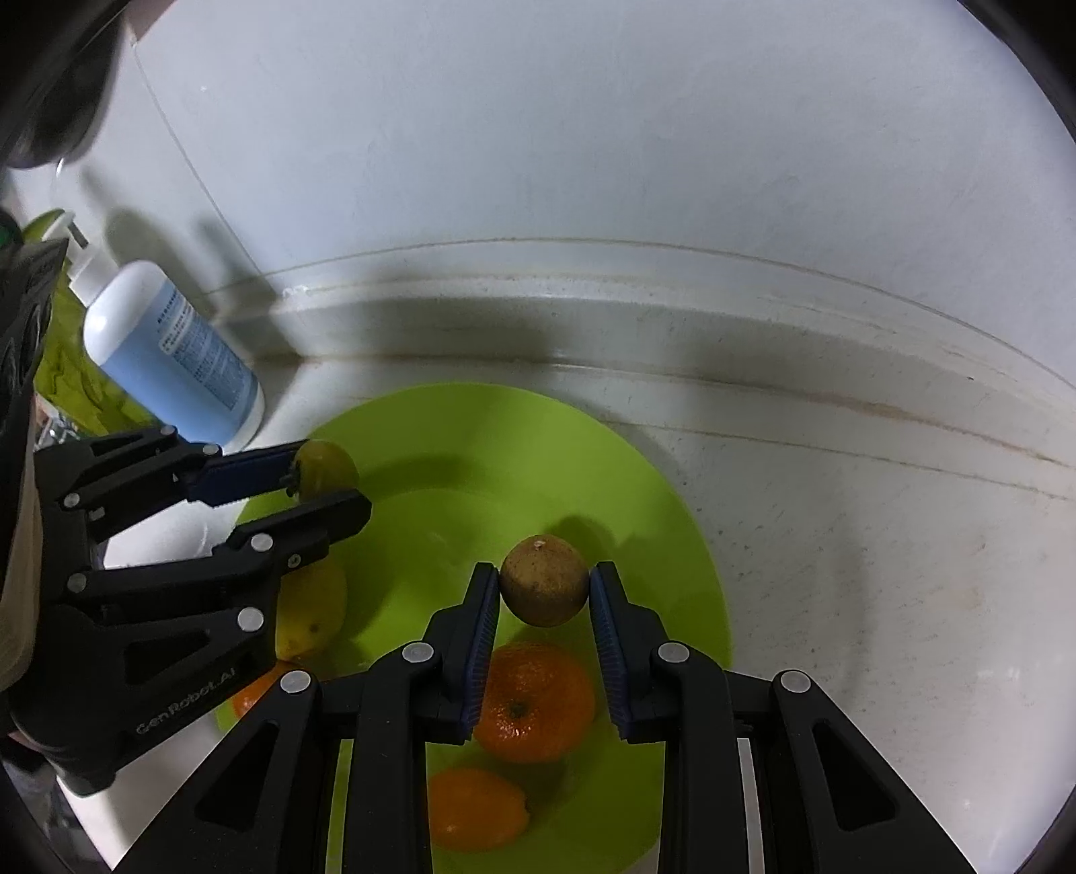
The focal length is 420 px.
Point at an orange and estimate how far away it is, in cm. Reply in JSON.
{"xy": [539, 696], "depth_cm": 10.0}
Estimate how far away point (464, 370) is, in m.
0.207
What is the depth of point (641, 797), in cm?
9.8
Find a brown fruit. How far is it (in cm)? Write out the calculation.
Location: (543, 571)
Opposite edges: (512, 549), (576, 612)
Size in the image = sqrt((576 - 512)**2 + (612 - 549)**2) = 90 px
Actual size ~ 2.6 cm
Depth = focal length * actual size / size in the image = 420 * 2.6 / 90 = 12.1 cm
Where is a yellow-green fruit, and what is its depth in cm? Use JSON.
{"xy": [311, 602], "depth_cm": 12.1}
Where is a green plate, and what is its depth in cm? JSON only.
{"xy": [465, 468], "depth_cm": 16.7}
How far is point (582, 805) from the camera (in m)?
0.102
